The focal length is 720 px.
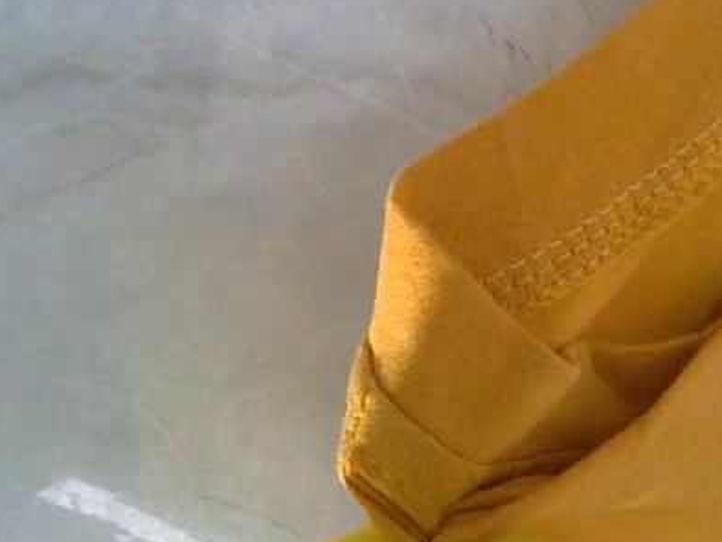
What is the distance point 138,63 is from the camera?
0.300ft

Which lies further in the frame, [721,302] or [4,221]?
[721,302]

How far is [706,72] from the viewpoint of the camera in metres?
0.10

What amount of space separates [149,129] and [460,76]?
0.143 feet

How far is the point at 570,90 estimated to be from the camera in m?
0.10

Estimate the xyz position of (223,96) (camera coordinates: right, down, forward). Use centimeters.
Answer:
(-1.8, -2.3, 9.6)

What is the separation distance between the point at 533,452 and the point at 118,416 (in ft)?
0.19

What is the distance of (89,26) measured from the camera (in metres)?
0.09

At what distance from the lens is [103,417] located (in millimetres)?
102

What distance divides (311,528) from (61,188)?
0.07m

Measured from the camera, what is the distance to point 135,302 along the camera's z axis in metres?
0.10

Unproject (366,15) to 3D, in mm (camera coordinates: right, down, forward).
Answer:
(1, -34, 98)

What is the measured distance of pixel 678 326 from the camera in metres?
0.11

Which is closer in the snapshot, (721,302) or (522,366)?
(522,366)

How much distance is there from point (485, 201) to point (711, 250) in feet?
0.13

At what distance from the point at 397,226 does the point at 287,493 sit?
0.05 metres

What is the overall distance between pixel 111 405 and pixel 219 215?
30 millimetres

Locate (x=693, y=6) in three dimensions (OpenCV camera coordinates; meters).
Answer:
(0.047, -0.038, 0.100)

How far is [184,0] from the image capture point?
9.1 cm

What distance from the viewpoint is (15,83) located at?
88 mm
